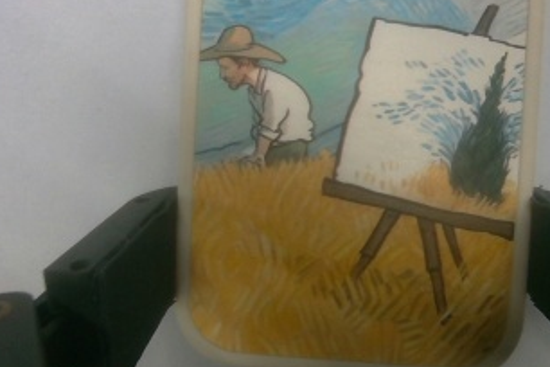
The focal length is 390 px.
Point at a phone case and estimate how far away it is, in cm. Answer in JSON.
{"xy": [360, 117], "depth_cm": 7.7}
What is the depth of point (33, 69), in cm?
10.2
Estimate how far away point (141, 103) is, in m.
0.103
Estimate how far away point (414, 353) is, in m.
0.079
